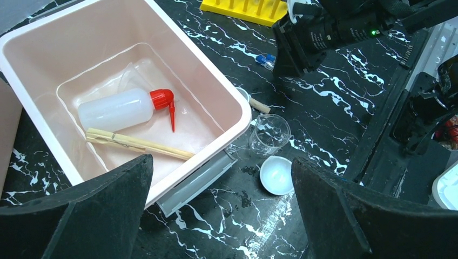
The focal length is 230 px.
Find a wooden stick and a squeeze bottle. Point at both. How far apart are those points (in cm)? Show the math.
Wooden stick: pixel (100, 137), depth ≈ 35.5 cm
Squeeze bottle: pixel (110, 113), depth ≈ 36.7 cm
Gap across the image ≈ 3.8 cm
Depth gap = 36.7 - 35.5 = 1.2 cm
Total distance = √(gap across the image² + depth gap²) = √(3.8² + 1.2²) = 4.0 cm
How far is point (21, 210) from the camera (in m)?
0.06
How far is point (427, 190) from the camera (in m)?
0.42
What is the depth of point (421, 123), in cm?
46.5
